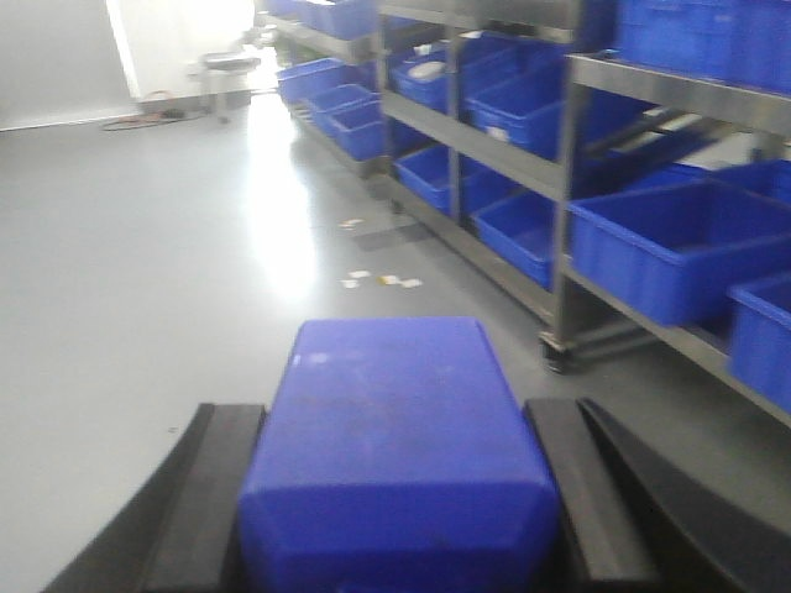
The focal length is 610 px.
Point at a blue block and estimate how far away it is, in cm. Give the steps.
Position in the image: (399, 476)
Edge pixels: (253, 455), (543, 455)
Apparent size = 543 - 253 = 290 px
Physical size: about 4.4 cm
Depth = focal length * physical size / apparent size = 610 * 4.4 / 290 = 9.3 cm
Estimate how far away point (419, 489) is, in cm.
8.5
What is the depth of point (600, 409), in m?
0.110
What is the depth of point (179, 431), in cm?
159.8
